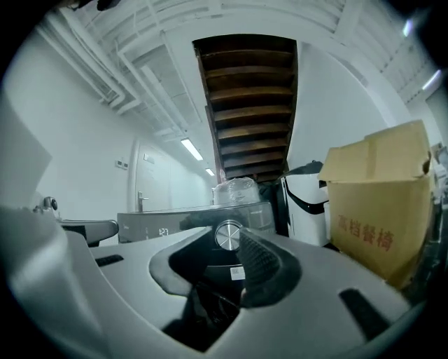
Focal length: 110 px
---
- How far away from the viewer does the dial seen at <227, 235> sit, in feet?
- 0.7 ft
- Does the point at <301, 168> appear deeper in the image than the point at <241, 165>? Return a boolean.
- false
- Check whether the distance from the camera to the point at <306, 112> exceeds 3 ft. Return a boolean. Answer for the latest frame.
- true
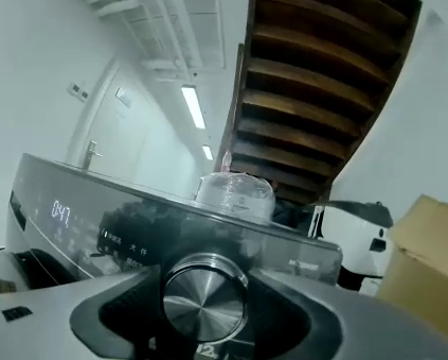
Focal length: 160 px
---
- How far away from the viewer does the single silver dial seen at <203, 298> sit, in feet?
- 0.3 ft
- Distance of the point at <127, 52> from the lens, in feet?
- 4.5 ft
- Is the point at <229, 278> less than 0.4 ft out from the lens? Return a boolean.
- true
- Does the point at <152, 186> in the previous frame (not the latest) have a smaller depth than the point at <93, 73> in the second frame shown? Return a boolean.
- false
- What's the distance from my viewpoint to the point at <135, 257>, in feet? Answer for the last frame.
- 0.4 ft
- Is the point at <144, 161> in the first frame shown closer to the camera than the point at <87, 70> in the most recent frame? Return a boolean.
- false
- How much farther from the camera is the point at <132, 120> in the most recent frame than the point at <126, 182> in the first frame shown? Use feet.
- 2.1 ft
